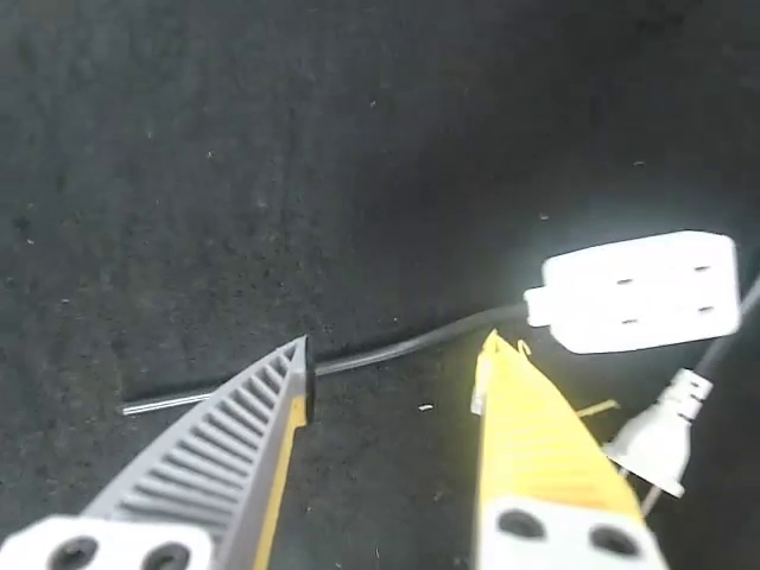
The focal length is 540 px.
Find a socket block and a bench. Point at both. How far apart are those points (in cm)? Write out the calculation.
Socket block: pixel (635, 291), depth ≈ 14.6 cm
Bench: pixel (179, 143), depth ≈ 16.4 cm
Gap across the image ≈ 13.7 cm
Depth gap = 16.4 − 14.6 = 1.8 cm
Straight-line distance = √(gap across the image² + depth gap²) = √(13.7² + 1.8²) = 13.8 cm
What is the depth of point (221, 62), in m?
0.16
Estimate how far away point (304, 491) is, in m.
0.18
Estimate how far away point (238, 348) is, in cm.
17.3
